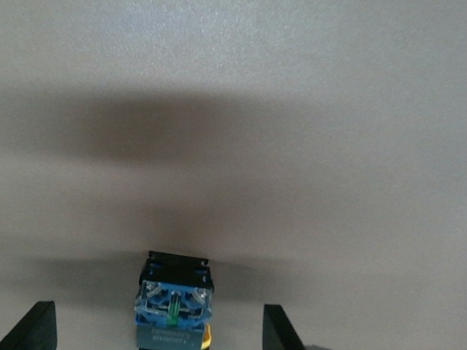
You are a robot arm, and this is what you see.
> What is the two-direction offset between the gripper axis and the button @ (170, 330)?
Correction is 0.1 in right and 0.4 in down.
